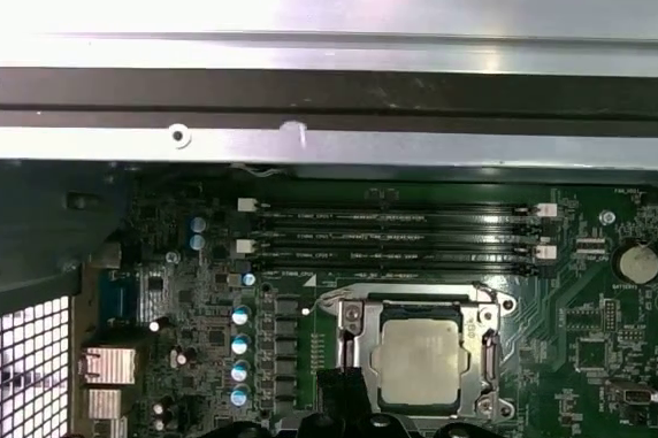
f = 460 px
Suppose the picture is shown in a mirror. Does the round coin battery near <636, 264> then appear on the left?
yes

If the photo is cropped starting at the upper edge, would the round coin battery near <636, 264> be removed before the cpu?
yes

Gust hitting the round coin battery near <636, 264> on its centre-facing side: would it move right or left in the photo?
right

